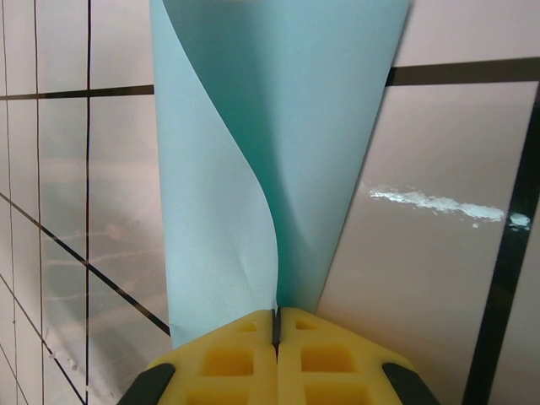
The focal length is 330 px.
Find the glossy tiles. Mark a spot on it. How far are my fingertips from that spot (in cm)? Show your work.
Where the fingertips would meet: at (277, 329), depth ≈ 9.3 cm
Glossy tiles: at (439, 202), depth ≈ 6.8 cm
Forward = object depth − fingertip depth = 6.8 − 9.3 = -2.5 cm
Right of the fingertips ≈ 3.3 cm
Down from the fingertips ≈ -3.5 cm
Total distance = √(forward² + right² + down²) = √((-2.5)² + 3.3² + (-3.5)²) = 5.4 cm
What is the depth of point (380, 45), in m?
0.072
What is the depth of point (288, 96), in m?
0.085
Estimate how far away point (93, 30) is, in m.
0.174
